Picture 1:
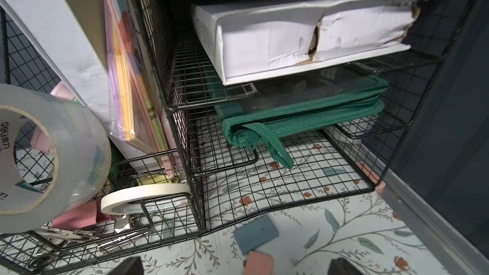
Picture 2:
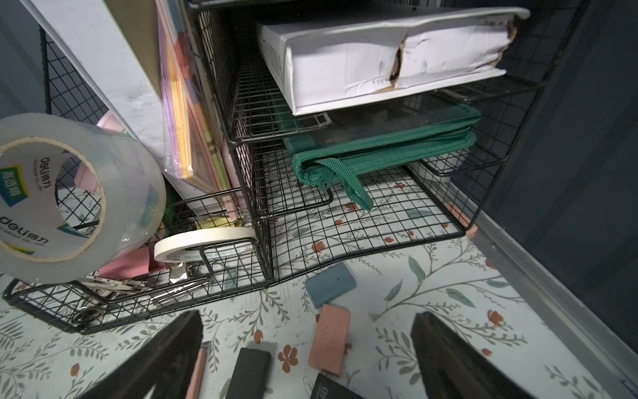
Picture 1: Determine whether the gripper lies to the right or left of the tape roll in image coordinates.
right
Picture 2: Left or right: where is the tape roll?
left
